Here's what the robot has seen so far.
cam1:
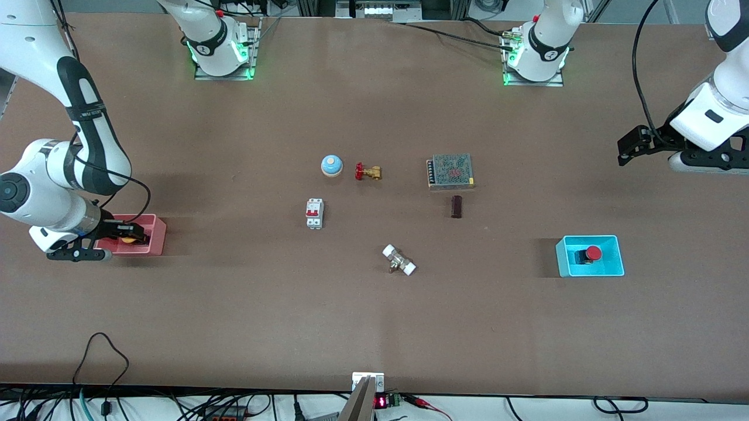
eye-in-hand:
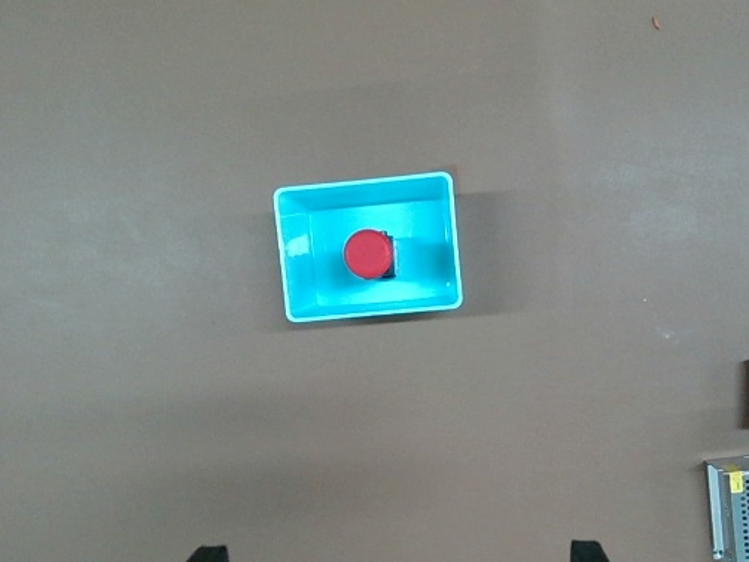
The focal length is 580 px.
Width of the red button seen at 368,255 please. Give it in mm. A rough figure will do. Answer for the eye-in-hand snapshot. ~41 millimeters
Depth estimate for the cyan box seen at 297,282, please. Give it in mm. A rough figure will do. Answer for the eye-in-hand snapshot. ~498 millimeters
